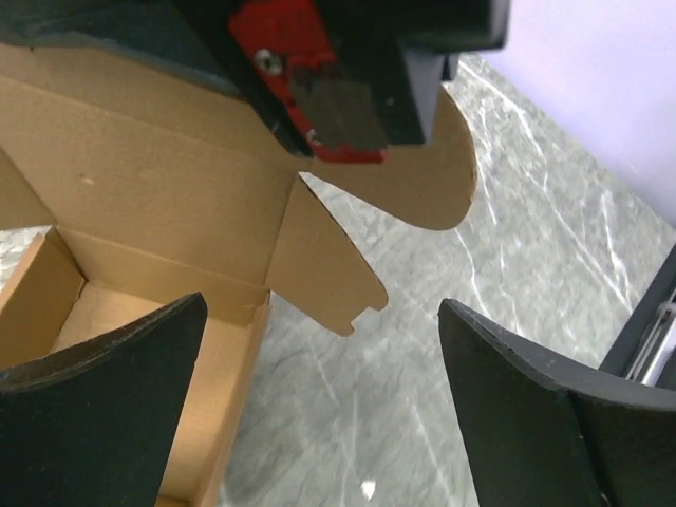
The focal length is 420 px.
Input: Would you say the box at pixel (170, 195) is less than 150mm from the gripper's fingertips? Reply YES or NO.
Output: YES
